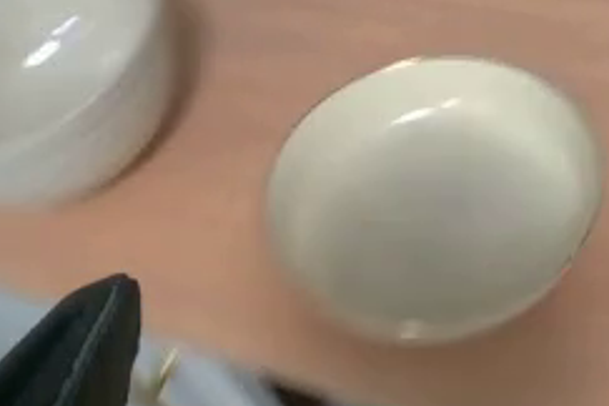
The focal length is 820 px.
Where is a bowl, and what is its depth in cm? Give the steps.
Pixel: (437, 169)
Edge pixels: (322, 309), (547, 84)
Apparent size = sqrt((547 - 322)^2 + (309 - 84)^2) = 318 px
Actual size: about 13.8 cm
Distance = focal length * actual size / apparent size = 820 * 13.8 / 318 = 35.6 cm
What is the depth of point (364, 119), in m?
0.37
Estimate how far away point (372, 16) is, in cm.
44.1
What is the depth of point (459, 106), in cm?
37.4
